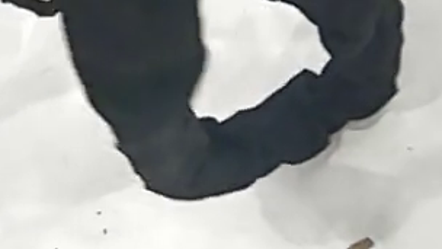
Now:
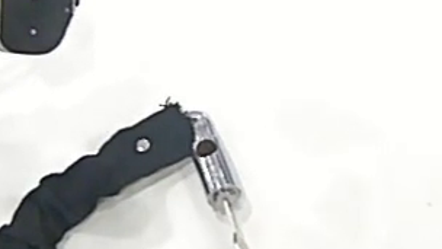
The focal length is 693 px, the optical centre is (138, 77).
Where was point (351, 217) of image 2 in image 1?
out of view
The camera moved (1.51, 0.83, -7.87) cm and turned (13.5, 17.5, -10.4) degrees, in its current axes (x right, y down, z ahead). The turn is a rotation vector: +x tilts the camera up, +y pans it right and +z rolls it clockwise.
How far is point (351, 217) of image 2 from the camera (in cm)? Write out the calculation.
Match in image 1: out of view, so can't triangulate
Depth by eye ≈ 32.3 cm
